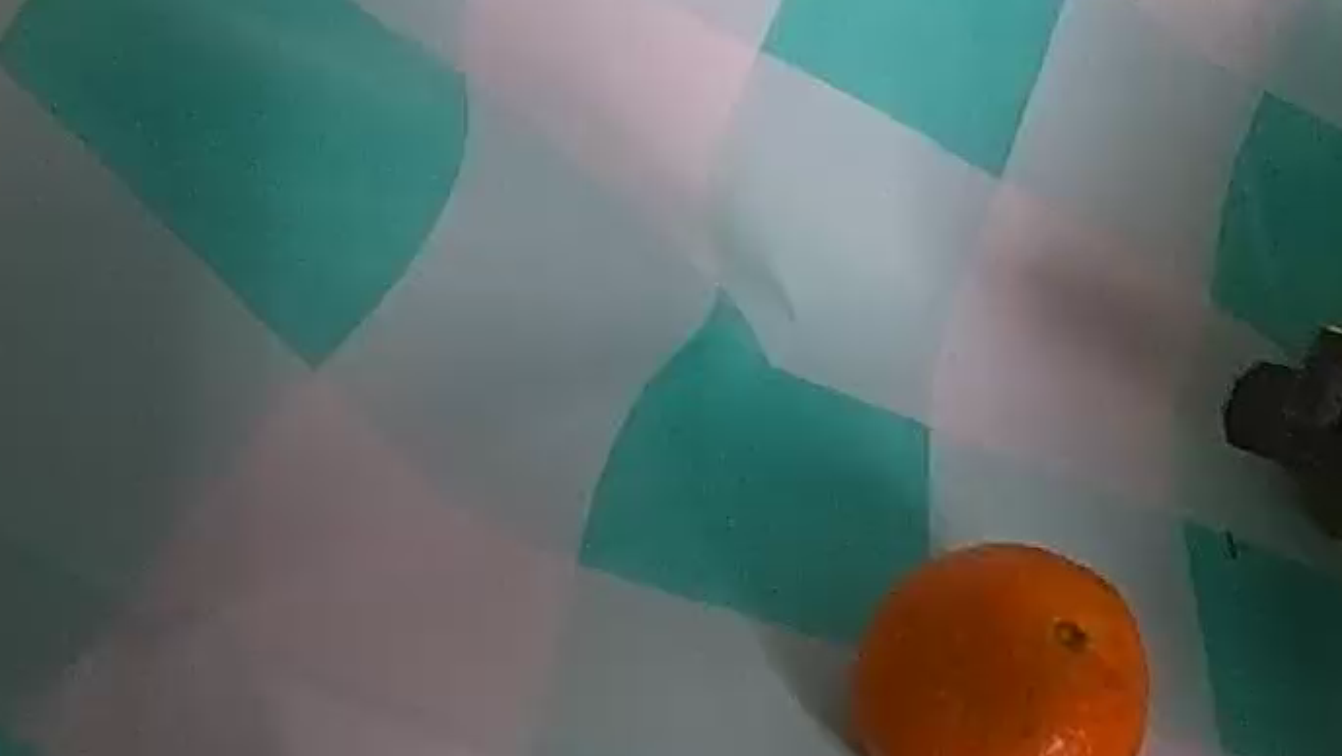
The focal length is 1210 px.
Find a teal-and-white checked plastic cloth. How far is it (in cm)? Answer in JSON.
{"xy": [248, 39], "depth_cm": 11.4}
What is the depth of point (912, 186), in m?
0.23
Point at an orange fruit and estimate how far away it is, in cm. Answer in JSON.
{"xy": [1006, 680], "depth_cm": 15.2}
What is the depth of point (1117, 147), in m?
0.25
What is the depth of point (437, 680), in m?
0.14
